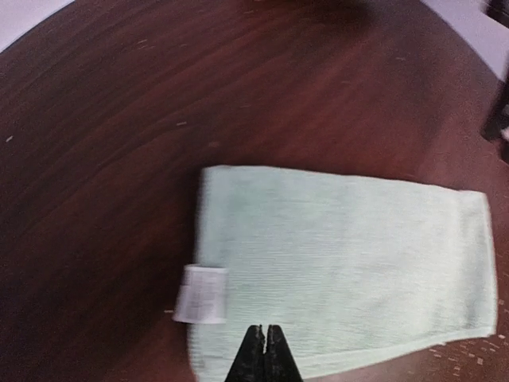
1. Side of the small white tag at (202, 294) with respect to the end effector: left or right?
left
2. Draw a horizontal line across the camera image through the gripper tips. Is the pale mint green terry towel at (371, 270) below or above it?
above
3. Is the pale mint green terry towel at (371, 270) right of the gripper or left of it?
right
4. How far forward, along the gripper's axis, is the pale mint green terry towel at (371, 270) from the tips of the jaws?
approximately 7.0 centimeters
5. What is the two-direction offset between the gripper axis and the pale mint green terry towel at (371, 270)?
7.3 centimeters to the right, then 2.7 centimeters down
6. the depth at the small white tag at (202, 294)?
approximately 14.9 centimeters
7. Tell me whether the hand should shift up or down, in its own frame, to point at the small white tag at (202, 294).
down
